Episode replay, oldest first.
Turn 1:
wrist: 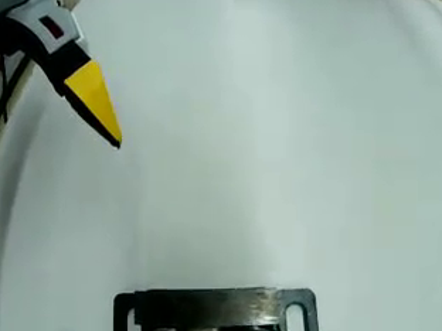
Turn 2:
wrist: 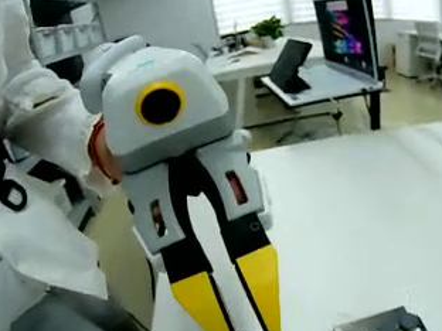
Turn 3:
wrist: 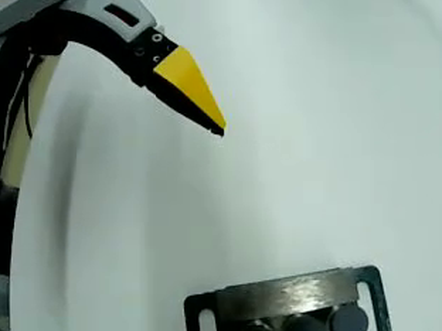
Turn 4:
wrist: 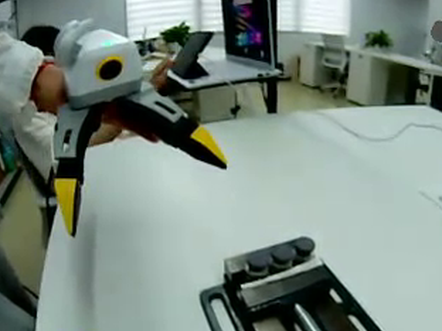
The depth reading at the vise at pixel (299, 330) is 20.9 cm.
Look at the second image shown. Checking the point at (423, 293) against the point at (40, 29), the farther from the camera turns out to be the point at (40, 29).
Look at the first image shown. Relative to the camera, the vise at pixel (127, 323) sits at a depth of 17.5 cm.
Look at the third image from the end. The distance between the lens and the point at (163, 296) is 38.3 cm.
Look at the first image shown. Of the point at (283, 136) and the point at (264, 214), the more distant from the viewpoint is the point at (283, 136).
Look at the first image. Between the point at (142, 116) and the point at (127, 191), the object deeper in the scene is the point at (142, 116).
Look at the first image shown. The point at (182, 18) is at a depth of 35.8 cm.
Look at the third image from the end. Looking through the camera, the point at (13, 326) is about 20.5 cm away.
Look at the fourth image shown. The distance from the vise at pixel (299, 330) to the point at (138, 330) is 14.7 cm.
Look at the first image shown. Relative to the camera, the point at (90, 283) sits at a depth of 19.4 cm.
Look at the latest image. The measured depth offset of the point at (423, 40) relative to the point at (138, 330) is 439.9 cm.
